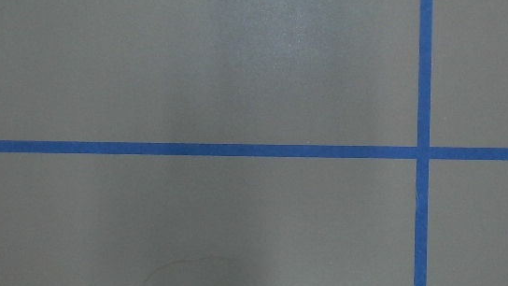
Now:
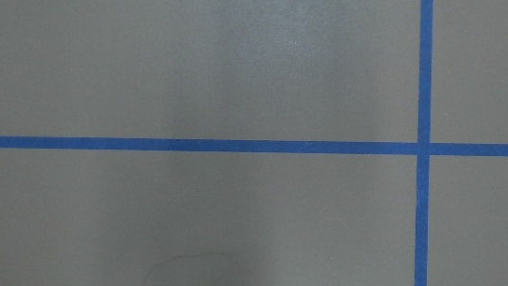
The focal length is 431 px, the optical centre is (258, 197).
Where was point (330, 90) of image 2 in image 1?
[329, 94]
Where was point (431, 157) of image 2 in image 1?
[431, 161]
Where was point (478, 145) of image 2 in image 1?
[478, 149]
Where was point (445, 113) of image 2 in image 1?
[445, 117]
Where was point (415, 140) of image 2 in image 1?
[414, 144]
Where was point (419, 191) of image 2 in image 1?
[419, 195]
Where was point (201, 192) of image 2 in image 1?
[199, 196]
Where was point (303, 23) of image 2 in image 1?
[302, 27]
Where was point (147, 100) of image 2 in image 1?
[145, 104]
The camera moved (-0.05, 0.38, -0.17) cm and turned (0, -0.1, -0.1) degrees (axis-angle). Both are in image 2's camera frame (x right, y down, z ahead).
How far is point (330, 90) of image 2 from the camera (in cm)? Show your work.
Match in image 1: (329, 94)
Lens distortion: small
Without the rotation = (329, 94) rotated by (0, 0.1, 0.1) degrees = (330, 94)
Shift in y = 94 - 90 = 4 px, too small to triangulate
Depth: about 35.2 cm
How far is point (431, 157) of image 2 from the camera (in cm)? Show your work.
Match in image 1: (431, 161)
Lens distortion: small
Without the rotation = (431, 161) rotated by (0, 0.1, 0.1) degrees = (432, 161)
Shift in y = 161 - 157 = 4 px, too small to triangulate
Depth: about 34.8 cm
